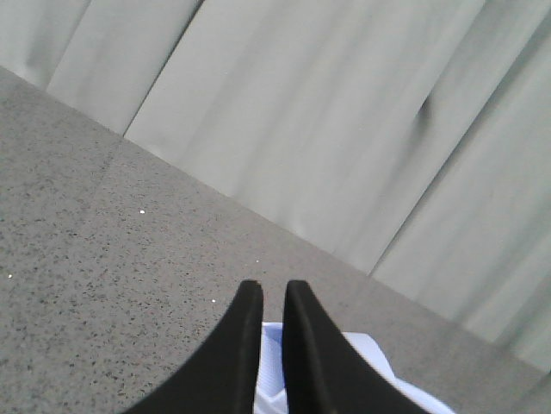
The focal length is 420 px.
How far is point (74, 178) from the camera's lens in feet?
1.416

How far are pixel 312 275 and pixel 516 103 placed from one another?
0.390 m

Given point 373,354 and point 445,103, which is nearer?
point 373,354

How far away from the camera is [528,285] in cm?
71.8

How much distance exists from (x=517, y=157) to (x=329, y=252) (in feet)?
1.056

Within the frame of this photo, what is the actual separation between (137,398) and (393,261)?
20.57 inches

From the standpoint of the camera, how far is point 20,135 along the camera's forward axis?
0.446m

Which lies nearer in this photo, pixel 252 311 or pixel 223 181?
pixel 252 311

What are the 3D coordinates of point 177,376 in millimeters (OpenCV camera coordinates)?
(-16, 30, 69)

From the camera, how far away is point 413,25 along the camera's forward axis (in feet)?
1.949

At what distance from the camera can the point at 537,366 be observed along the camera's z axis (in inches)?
30.25

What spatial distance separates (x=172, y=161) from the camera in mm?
634

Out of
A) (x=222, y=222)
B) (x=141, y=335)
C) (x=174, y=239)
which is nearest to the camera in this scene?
(x=141, y=335)

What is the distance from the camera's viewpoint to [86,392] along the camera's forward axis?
23.3cm

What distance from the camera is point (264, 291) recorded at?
0.447 meters

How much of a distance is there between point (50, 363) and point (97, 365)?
2.6 centimetres

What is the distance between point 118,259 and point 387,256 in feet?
1.518

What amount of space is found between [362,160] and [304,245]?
15.7 centimetres

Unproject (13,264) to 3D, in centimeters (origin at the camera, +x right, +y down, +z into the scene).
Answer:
(-17.4, 4.9, 28.4)

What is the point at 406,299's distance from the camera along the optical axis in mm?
700

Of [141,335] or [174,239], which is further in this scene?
[174,239]

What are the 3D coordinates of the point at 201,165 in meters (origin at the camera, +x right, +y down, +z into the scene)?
(-0.112, -0.037, 0.637)

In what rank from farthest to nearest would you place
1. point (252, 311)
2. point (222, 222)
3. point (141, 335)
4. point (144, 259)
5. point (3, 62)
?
point (3, 62) > point (222, 222) > point (144, 259) > point (141, 335) > point (252, 311)
